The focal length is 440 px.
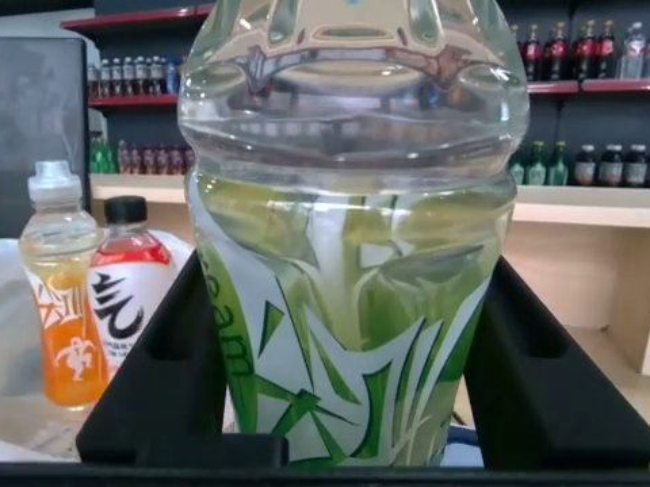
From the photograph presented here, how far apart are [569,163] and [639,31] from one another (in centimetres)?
50.7

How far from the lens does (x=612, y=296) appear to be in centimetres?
56.8

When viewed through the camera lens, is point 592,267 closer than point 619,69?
Yes

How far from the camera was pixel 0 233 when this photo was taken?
2.042ft

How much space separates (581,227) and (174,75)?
191.3 centimetres

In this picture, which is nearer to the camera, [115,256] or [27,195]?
[115,256]

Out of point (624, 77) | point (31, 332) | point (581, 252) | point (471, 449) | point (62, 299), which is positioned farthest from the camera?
point (624, 77)

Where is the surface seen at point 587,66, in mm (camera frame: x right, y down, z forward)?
(957, -647, 1653)

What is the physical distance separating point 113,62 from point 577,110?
6.673 ft

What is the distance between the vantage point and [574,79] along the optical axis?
1712 millimetres

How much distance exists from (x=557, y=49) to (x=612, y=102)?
327 millimetres

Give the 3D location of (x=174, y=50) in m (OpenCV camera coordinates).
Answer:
(-0.707, -0.905, 2.053)

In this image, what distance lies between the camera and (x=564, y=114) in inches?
73.27

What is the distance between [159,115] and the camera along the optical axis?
216.1cm

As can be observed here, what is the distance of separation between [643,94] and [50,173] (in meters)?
2.08

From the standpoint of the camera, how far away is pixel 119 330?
32.4 centimetres

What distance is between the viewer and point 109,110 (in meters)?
2.11

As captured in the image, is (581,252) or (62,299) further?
(581,252)

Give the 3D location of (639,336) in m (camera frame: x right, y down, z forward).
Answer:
(0.345, 0.102, 0.498)

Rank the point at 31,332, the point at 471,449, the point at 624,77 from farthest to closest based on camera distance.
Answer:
1. the point at 624,77
2. the point at 31,332
3. the point at 471,449

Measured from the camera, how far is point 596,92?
1.73 metres

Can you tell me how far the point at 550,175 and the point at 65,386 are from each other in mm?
1841

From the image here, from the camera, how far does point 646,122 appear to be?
178.8 cm
